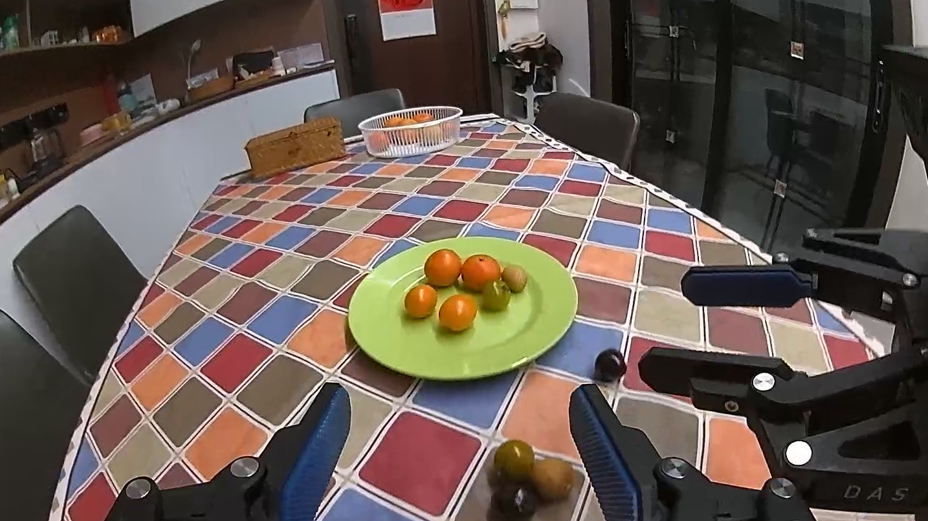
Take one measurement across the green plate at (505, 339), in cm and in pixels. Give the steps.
Physical size ≈ 21.6 cm
Edges: (349, 308), (576, 308)
Size in the image = 576 − 349 = 227 px
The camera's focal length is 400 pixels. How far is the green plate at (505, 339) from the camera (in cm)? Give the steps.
Distance = focal length × physical size / size in the image = 400 × 21.6 / 227 = 38.1 cm
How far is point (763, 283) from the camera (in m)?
0.130
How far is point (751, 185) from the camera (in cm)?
117.2
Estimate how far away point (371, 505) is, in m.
0.232
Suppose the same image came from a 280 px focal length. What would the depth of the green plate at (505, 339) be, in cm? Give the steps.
Distance = focal length × physical size / size in the image = 280 × 21.6 / 227 = 26.6 cm
